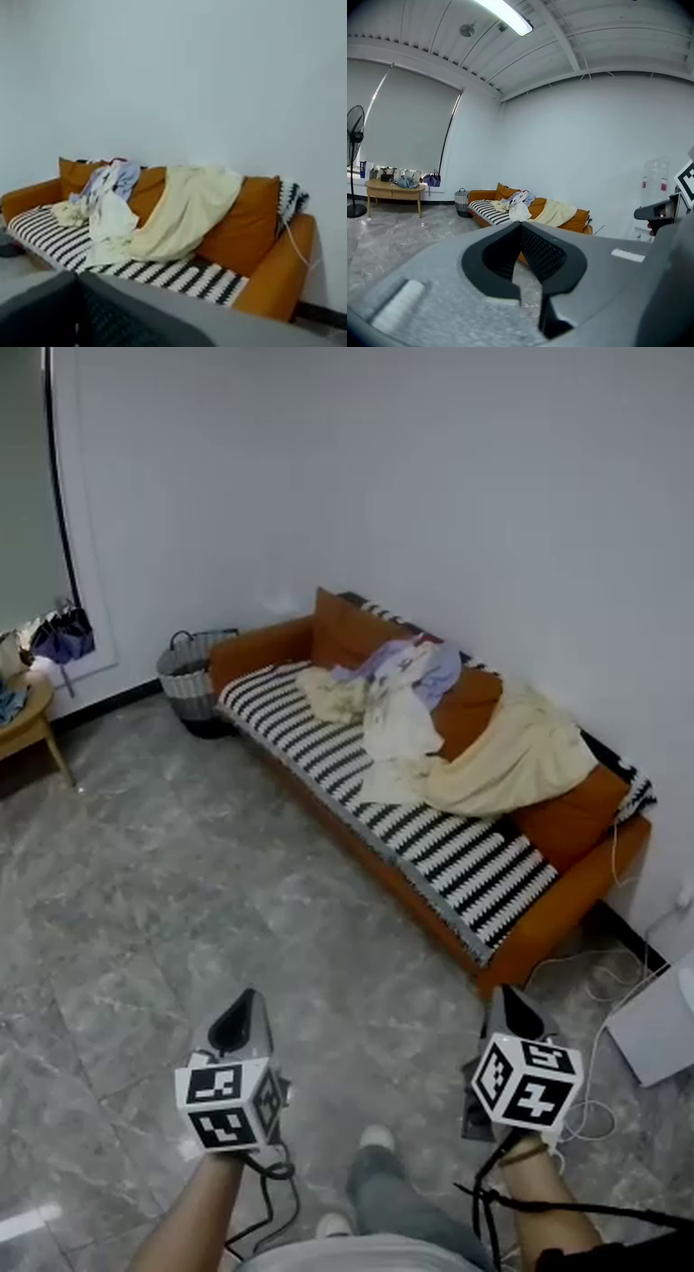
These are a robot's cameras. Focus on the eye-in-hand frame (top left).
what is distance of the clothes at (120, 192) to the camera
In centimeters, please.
It's about 129.1 cm away.

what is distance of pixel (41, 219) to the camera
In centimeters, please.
It's about 145.0 cm away.

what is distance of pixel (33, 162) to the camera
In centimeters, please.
It's about 224.9 cm away.

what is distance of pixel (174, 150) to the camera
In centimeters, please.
It's about 135.8 cm away.

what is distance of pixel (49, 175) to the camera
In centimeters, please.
It's about 224.6 cm away.

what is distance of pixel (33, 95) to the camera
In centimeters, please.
It's about 205.4 cm away.

